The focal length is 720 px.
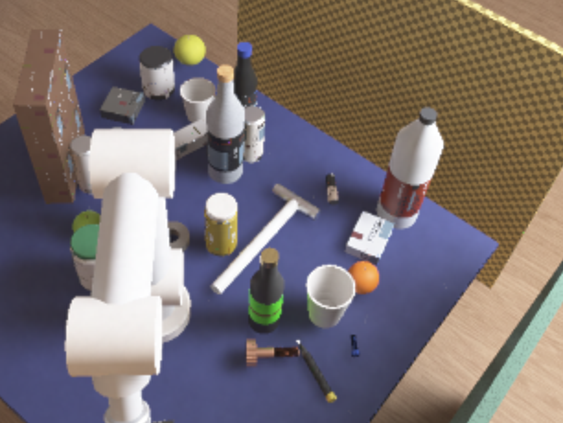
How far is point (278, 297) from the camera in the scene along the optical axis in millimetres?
1269

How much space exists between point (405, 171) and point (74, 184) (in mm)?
685

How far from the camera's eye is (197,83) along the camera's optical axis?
1635 millimetres

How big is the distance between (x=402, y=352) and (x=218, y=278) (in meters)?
0.37

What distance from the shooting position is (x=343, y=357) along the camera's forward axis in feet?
4.44

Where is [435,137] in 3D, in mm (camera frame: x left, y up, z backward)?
(-283, 138, -1322)

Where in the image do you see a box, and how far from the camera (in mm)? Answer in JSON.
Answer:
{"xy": [368, 238], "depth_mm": 1472}

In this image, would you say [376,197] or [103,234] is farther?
[376,197]

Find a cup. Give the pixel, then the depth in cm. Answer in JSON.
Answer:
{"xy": [197, 92], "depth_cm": 165.4}

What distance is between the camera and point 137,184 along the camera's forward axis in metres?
0.98

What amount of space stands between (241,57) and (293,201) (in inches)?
12.51

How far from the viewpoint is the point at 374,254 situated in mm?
1450

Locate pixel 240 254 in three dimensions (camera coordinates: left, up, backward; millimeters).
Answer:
(82, -84, -1440)

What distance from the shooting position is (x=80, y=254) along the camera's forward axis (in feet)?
4.26

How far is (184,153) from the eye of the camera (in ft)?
5.23

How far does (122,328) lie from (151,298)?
5.5 centimetres

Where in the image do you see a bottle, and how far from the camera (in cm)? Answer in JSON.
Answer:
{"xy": [225, 131], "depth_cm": 142.4}

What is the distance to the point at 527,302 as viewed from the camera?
2.23 meters
